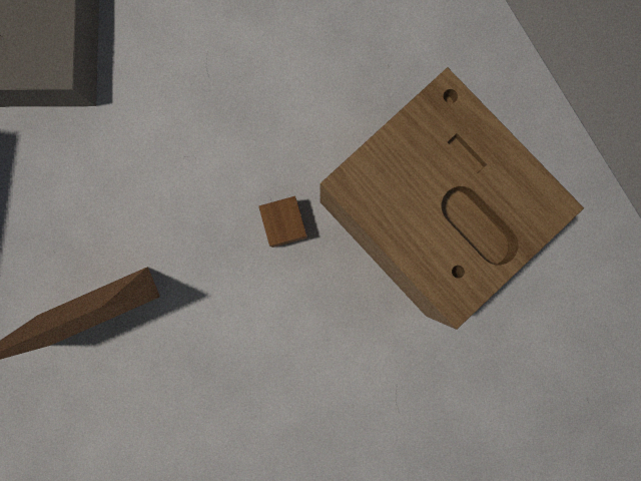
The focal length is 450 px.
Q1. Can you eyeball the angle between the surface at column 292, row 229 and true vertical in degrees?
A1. 90 deg

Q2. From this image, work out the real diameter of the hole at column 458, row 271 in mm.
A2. 7 millimetres

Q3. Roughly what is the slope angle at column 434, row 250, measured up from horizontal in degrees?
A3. 0 deg

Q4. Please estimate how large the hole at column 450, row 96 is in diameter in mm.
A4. 8 millimetres

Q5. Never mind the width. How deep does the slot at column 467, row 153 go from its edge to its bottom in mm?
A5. 6 millimetres

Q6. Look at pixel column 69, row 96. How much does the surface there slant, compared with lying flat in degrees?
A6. 90 deg

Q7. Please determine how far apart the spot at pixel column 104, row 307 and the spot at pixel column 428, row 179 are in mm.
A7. 184 millimetres

